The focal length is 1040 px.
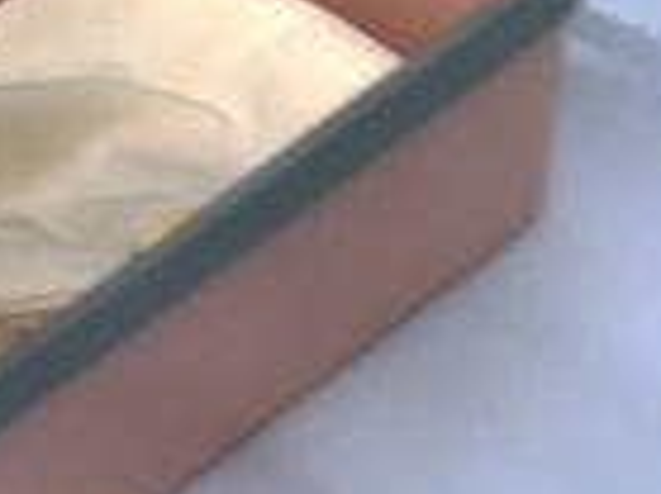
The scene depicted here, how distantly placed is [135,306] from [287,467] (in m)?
0.086

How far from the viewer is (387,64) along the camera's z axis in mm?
307

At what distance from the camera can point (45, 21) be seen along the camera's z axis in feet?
1.105

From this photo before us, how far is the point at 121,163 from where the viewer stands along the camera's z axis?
298 mm

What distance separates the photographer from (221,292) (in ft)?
0.727

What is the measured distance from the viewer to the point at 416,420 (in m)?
0.272

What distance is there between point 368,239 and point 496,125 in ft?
0.130

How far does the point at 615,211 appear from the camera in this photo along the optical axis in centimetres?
30.8

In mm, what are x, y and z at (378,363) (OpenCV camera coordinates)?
(12, 31, 285)

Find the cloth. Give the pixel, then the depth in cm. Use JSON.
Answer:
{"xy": [11, 197], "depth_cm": 28.8}

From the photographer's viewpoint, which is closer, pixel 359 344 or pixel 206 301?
pixel 206 301

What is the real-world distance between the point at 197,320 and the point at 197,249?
24 millimetres

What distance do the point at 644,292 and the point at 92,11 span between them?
0.607 ft

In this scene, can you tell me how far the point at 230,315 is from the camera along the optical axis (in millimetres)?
229

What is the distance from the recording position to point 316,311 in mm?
254

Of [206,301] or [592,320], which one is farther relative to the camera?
[592,320]

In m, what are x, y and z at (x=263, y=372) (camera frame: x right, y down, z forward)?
(-0.016, 0.031, 0.254)
